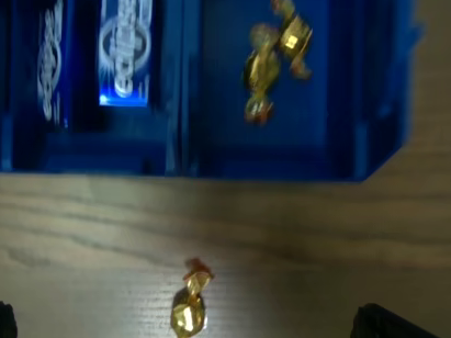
The fingertips would draw level with the blue three-compartment tray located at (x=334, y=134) after a forward move of 14.1 centimeters.
Measured sideways from the fingers, the position of the blue three-compartment tray is 8.7 centimeters right.
Seen from the wrist camera, the gold foil-wrapped candy located at (x=187, y=305) is offset from the fingertips by 0.3 centimeters left.
